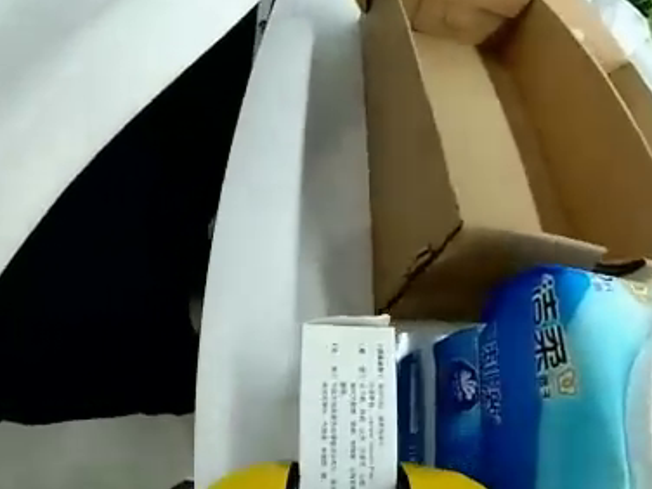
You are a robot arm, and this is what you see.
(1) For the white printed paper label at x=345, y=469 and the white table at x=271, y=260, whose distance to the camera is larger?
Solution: The white table.
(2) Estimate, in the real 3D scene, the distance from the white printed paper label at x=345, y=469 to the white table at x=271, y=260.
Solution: About 0.113 meters.
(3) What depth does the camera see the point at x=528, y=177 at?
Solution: About 0.240 meters.
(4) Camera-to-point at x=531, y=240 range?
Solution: About 0.099 meters.
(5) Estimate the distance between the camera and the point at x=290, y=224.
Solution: About 0.193 meters.
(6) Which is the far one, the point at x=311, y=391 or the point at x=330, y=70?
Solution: The point at x=330, y=70.
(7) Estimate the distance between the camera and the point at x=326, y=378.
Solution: About 0.103 meters.
